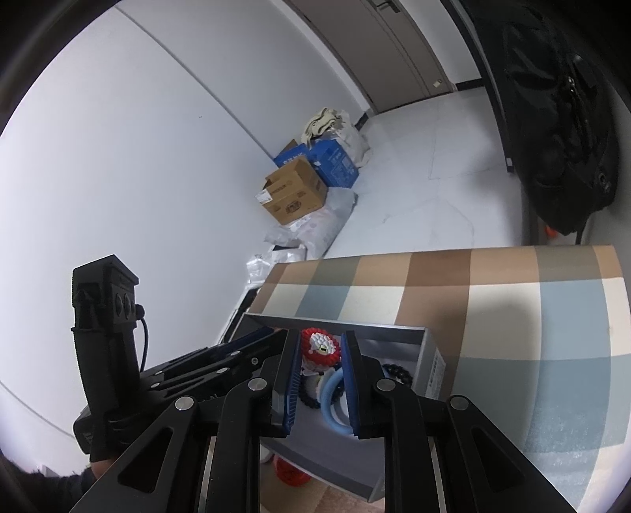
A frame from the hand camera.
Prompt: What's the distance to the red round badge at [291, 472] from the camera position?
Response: approx. 0.155 m

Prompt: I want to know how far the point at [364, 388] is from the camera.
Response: approx. 0.077 m

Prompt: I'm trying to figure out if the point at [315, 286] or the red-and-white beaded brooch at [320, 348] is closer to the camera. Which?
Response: the red-and-white beaded brooch at [320, 348]

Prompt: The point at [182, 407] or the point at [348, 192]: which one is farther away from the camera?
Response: the point at [348, 192]

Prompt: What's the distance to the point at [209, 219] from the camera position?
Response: approx. 0.996 m

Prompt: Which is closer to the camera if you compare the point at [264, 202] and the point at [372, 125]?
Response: the point at [264, 202]

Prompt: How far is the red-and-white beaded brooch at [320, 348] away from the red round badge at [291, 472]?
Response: approx. 0.138 m

